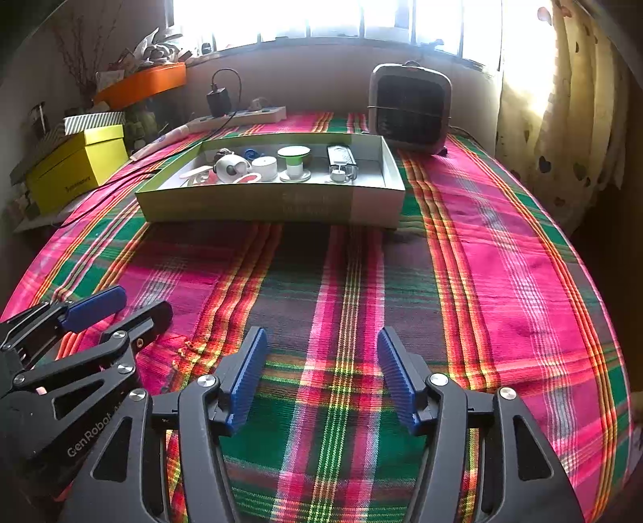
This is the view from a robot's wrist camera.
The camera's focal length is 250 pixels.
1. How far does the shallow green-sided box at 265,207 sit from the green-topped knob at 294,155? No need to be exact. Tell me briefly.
About 8 cm, straight-line.
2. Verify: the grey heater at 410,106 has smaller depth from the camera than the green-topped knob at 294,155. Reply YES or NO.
NO.
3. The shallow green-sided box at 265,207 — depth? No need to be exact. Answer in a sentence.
Its depth is about 18 cm.
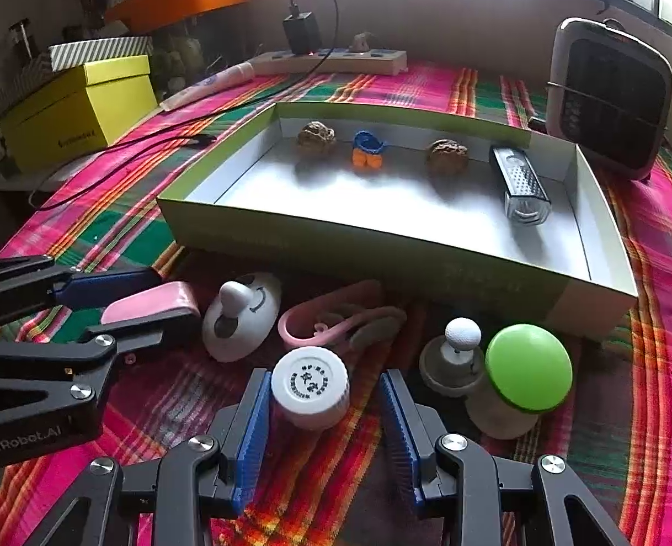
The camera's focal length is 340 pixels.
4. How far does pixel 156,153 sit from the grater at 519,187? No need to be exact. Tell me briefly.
About 33 cm, straight-line.
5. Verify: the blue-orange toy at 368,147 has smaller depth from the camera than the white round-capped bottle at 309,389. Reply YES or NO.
NO.
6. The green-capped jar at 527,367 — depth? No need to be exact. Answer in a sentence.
Its depth is about 9 cm.
